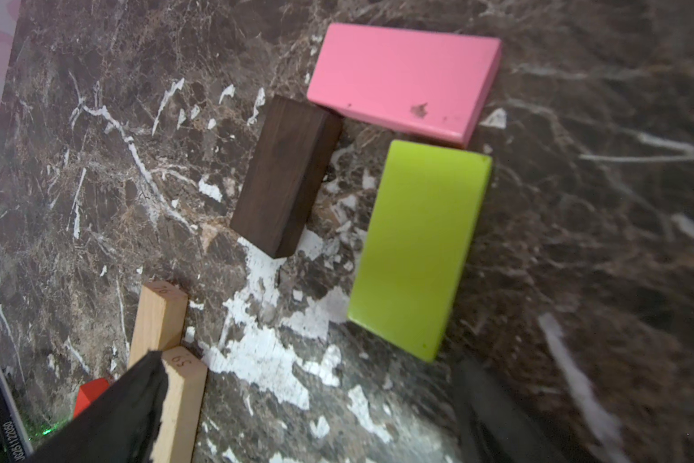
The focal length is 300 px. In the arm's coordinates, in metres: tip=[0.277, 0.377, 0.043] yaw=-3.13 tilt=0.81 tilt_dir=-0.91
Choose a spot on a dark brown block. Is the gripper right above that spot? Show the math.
Dark brown block: pixel (285, 179)
Where the gripper would land: (347, 344)
Offset right in the picture: about -0.018 m
Offset up in the picture: about 0.060 m
Picture right, in the arm's axes = (cos(yaw), sin(yaw)) = (cos(-3.13), sin(-3.13)) = (-1.000, -0.012)
Picture up, in the arm's axes = (-sin(yaw), cos(yaw)) = (0.012, -1.000)
Move = offset right * picture right + offset up * picture up = -0.018 * (-1.000, -0.012) + 0.060 * (0.012, -1.000) = (0.019, -0.060) m
Goal = tip + move = (0.277, 0.377) + (0.019, -0.060) = (0.296, 0.317) m
Length of the move = sqrt(0.019^2 + (-0.060)^2) = 0.063 m
Lined up (within 0.02 m)? 0.063 >= 0.02, so no
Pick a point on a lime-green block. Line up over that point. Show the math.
Lime-green block: pixel (416, 249)
Where the gripper would land: (347, 344)
Offset right in the picture: about 0.031 m
Offset up in the picture: about 0.035 m
Picture right, in the arm's axes = (cos(yaw), sin(yaw)) = (cos(-3.13), sin(-3.13)) = (-1.000, -0.012)
Picture up, in the arm's axes = (-sin(yaw), cos(yaw)) = (0.012, -1.000)
Move = offset right * picture right + offset up * picture up = 0.031 * (-1.000, -0.012) + 0.035 * (0.012, -1.000) = (-0.031, -0.035) m
Goal = tip + move = (0.277, 0.377) + (-0.031, -0.035) = (0.246, 0.342) m
Length of the move = sqrt((-0.031)^2 + (-0.035)^2) = 0.047 m
Lined up to begin with (within 0.02 m)? 0.047 >= 0.02, so no
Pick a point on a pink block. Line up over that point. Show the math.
Pink block: pixel (401, 80)
Where the gripper would land: (347, 344)
Offset right in the picture: about 0.029 m
Offset up in the picture: about 0.087 m
Picture right, in the arm's axes = (cos(yaw), sin(yaw)) = (cos(-3.13), sin(-3.13)) = (-1.000, -0.012)
Picture up, in the arm's axes = (-sin(yaw), cos(yaw)) = (0.012, -1.000)
Move = offset right * picture right + offset up * picture up = 0.029 * (-1.000, -0.012) + 0.087 * (0.012, -1.000) = (-0.028, -0.087) m
Goal = tip + move = (0.277, 0.377) + (-0.028, -0.087) = (0.249, 0.290) m
Length of the move = sqrt((-0.028)^2 + (-0.087)^2) = 0.091 m
Lined up to begin with (within 0.02 m)? 0.091 >= 0.02, so no
